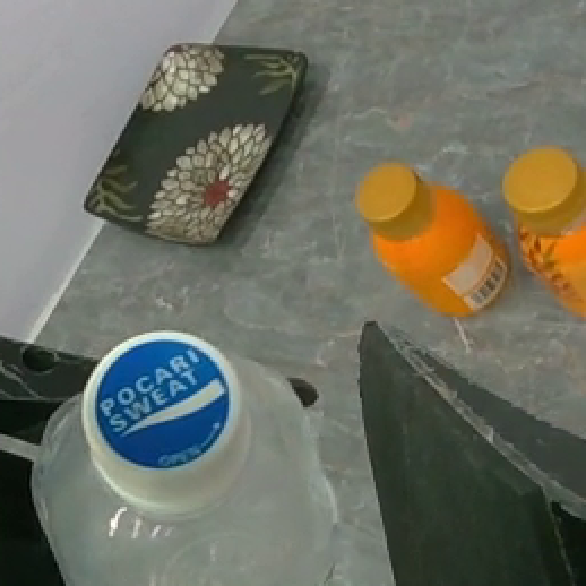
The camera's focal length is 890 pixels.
What width must the gripper clear to close on the cap near (548, 188) (m)?
=> 0.039 meters.
Any idea how wide the orange bottle near (437, 245) is (m)?
=> 0.060 meters.
What is the true 3D distance from the orange bottle near (437, 245) to the labelled bottle near (179, 489) (m)?
=> 0.382 meters.
Who's farther from the camera here, the labelled bottle near (179, 489) or the cap near (548, 188)?
=> The cap.
